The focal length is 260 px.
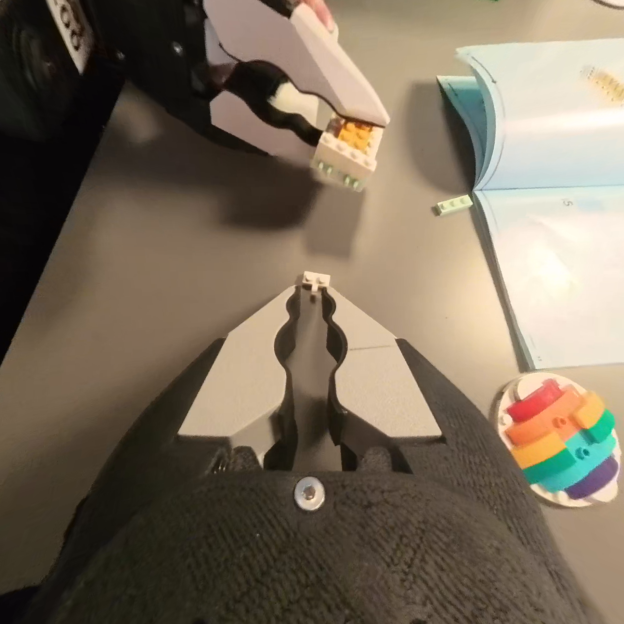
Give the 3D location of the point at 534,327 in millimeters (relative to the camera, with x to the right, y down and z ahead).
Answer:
(134, 9, 158)

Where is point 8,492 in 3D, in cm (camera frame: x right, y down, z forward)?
(-14.2, 8.4, 12.2)

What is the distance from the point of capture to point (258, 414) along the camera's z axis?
69 millimetres

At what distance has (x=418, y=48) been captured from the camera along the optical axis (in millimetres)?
234

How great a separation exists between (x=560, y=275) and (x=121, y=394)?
27.0cm

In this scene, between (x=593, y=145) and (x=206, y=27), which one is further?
(x=593, y=145)

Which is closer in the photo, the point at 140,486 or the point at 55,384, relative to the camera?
the point at 140,486

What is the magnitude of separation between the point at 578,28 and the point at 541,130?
215mm

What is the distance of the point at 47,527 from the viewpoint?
119 millimetres

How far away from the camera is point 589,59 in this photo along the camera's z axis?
0.594 ft

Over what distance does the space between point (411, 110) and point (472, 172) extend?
0.072 meters

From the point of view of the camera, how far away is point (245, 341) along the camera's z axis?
9.5 cm

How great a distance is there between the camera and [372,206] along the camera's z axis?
181 millimetres

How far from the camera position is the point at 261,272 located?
0.163 meters

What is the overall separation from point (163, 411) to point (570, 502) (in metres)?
0.189

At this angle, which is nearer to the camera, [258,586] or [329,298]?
[258,586]

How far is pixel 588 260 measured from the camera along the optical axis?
6.79 inches

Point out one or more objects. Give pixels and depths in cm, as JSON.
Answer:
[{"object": "pale green plate", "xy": [454, 205], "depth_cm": 18.0}, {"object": "table", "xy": [152, 287], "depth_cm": 15.6}, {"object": "round white plate", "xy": [542, 376], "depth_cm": 14.7}, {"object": "assembly", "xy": [341, 158], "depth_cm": 13.6}, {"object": "open pale blue instruction booklet", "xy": [540, 219], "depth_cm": 17.9}]
